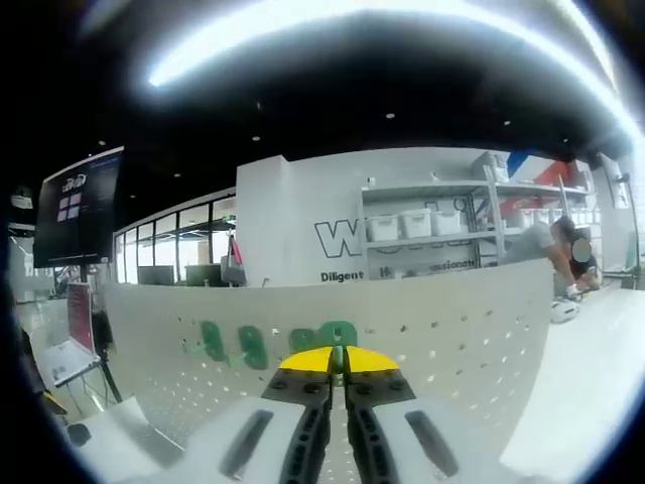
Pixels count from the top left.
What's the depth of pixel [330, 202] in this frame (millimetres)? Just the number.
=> 2700
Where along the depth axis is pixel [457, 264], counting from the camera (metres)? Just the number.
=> 2.348
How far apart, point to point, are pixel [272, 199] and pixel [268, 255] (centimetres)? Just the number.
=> 73.0
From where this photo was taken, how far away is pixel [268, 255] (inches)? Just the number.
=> 102.5
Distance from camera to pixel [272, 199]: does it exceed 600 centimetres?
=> no
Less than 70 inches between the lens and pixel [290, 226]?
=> no
